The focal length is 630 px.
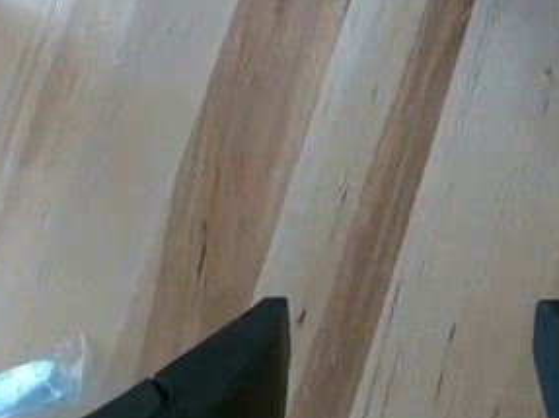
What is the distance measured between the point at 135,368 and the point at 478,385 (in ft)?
0.388

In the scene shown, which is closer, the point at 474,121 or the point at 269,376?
the point at 269,376

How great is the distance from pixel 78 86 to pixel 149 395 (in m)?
0.213

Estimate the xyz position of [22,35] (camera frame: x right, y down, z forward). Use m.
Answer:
(-0.107, -0.073, 0.279)

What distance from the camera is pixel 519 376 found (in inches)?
7.22

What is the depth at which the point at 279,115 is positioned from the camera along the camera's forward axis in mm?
230

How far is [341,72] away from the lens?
226 millimetres

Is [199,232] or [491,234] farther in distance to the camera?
[199,232]

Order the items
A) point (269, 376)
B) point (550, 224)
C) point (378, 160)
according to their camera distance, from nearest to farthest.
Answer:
point (269, 376) → point (550, 224) → point (378, 160)

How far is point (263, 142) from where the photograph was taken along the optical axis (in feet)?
0.755

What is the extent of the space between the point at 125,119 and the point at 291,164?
0.234ft

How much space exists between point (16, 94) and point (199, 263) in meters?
0.113

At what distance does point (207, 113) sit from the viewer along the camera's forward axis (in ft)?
0.790

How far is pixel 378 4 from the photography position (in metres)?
0.227

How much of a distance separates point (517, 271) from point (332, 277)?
2.37 inches

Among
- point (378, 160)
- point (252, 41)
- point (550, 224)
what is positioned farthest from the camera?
point (252, 41)

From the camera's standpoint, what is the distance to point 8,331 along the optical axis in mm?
248

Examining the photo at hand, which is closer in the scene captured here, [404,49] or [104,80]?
[404,49]

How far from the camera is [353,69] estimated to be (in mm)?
224

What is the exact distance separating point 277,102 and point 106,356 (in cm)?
11.0

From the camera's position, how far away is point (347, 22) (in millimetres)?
229

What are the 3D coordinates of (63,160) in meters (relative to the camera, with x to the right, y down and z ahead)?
(-0.083, -0.019, 0.258)

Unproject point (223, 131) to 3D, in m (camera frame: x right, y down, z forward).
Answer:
(-0.020, -0.029, 0.237)
